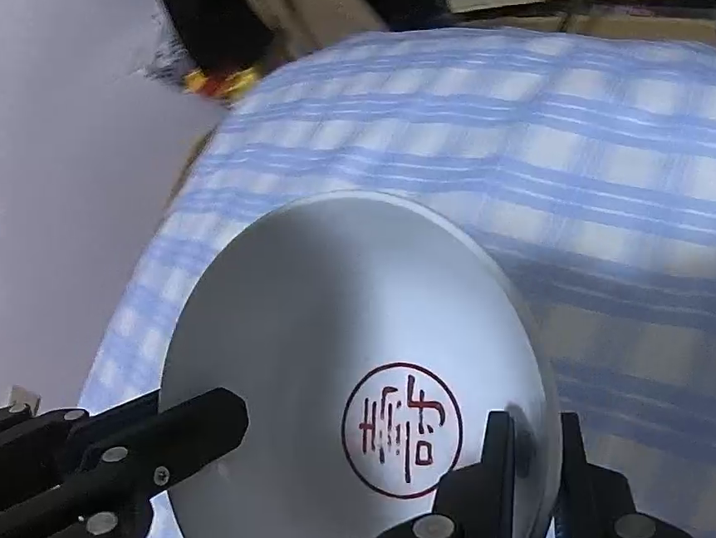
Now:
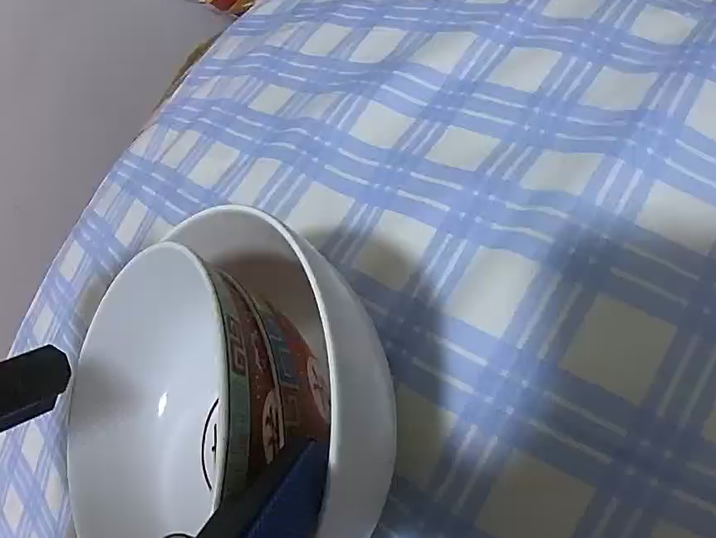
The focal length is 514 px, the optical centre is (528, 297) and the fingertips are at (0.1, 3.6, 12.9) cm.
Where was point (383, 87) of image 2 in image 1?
[340, 167]
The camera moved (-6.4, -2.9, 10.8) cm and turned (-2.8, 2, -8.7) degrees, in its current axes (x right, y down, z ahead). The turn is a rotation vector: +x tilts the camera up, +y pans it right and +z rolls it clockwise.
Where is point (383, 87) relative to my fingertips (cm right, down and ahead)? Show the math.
In image 1: (340, 167)
Lens distortion: too large to triangulate
Estimated depth: about 24.2 cm
Right of the camera: about -7.5 cm
Down from the camera: about -10.8 cm
From the fingertips = (right, down, depth) - fingertips = (-7.5, -10.8, 24.2) - (0.1, 3.6, 12.9) = (-7.6, -14.4, 11.3) cm
Is that point where the fingertips would close? no
